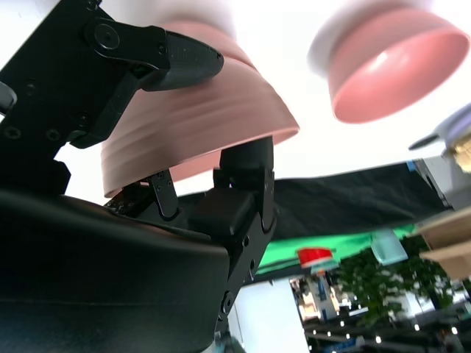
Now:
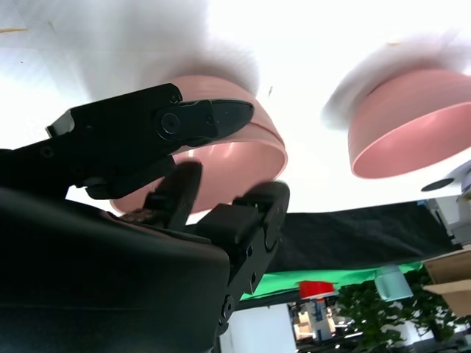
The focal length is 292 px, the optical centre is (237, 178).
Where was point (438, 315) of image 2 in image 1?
[437, 284]
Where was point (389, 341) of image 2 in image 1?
[391, 313]
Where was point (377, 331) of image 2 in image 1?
[379, 304]
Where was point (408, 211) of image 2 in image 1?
[400, 176]
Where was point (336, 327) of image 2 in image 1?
[340, 306]
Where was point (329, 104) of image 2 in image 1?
[310, 53]
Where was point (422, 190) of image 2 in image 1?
[410, 148]
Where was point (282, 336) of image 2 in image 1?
[287, 312]
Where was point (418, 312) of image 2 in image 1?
[418, 283]
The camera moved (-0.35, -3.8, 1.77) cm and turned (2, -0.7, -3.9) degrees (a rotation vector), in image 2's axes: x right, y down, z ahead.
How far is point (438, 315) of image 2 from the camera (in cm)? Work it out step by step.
Same point in image 1: (437, 284)
Lens distortion: small
Corrected for the turn = (437, 284) rotated by (-2, 0.7, 3.9) degrees = (437, 311)
Parallax in y = 311 − 315 = -4 px, too small to triangulate
Depth ≈ 346.4 cm
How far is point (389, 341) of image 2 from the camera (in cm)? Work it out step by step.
Same point in image 1: (391, 313)
Lens distortion: small
Corrected for the turn = (391, 313) rotated by (-2, 0.7, 3.9) degrees = (388, 337)
Parallax in y = 337 − 341 = -4 px, too small to triangulate
Depth ≈ 337.3 cm
